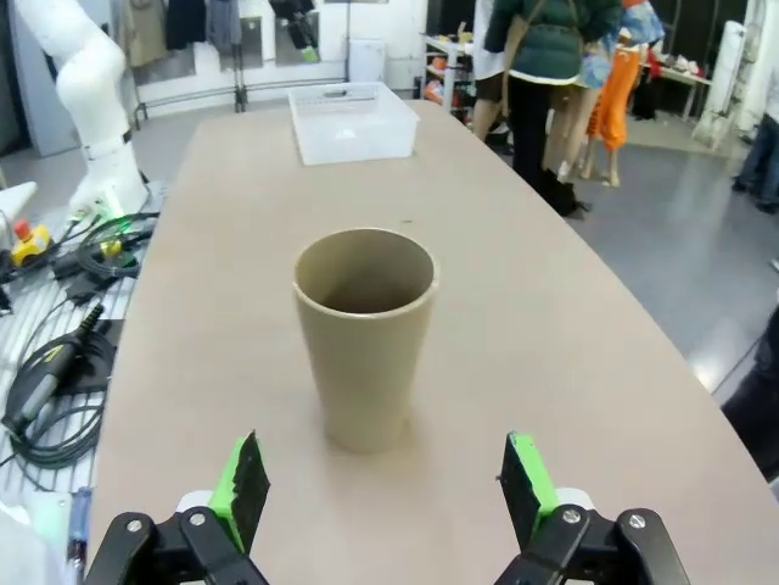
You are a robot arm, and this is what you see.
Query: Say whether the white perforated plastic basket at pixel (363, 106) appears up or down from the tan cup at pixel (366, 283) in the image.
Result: up
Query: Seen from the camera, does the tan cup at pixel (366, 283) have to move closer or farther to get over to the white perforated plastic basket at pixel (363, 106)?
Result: farther
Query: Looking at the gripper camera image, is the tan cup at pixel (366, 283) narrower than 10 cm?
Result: Yep
